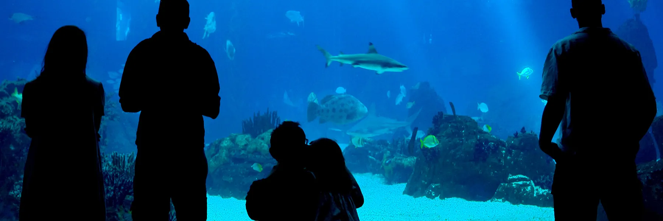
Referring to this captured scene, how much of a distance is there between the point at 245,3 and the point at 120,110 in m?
21.8

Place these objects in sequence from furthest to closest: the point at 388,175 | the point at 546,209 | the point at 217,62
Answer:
the point at 217,62 → the point at 388,175 → the point at 546,209

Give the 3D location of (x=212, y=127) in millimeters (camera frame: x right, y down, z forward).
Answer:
(-10205, 1435, 28516)

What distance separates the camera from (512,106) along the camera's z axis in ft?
125

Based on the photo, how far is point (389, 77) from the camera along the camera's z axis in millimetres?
41219

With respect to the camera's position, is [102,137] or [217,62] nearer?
[102,137]

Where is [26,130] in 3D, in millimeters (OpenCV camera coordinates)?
(-1914, 126, 2088)

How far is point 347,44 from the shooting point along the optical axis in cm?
6397

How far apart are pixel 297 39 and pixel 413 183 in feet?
178

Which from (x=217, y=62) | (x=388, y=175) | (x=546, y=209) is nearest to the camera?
(x=546, y=209)

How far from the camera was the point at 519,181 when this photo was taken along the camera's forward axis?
800 centimetres

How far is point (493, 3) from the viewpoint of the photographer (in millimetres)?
57156

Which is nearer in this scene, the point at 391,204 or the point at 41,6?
the point at 391,204

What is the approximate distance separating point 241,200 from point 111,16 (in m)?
55.6

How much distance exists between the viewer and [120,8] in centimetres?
5250

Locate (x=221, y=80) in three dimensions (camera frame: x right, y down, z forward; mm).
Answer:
(-10628, -2902, 32188)

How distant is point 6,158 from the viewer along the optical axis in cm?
696

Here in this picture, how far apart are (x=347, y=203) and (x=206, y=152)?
34.4ft

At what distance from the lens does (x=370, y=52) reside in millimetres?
8320

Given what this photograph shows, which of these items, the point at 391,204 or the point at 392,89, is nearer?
the point at 391,204

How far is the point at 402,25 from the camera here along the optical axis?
242 ft

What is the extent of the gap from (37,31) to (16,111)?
46.6m

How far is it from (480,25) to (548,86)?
67779 millimetres
